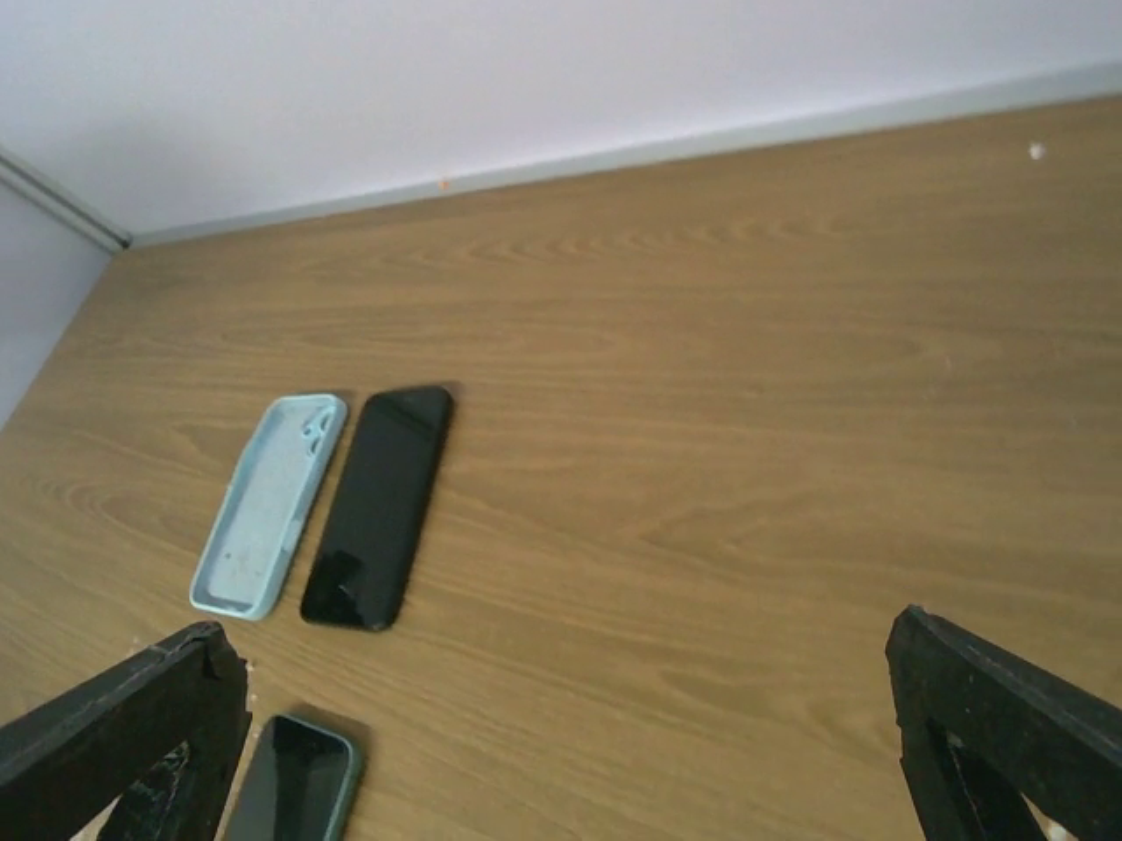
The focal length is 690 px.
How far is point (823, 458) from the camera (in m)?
0.293
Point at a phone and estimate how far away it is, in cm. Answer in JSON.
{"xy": [376, 517], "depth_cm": 39.4}
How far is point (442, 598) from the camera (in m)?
0.354
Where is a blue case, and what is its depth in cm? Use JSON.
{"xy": [277, 473], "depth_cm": 46.4}
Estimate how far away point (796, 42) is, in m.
0.369
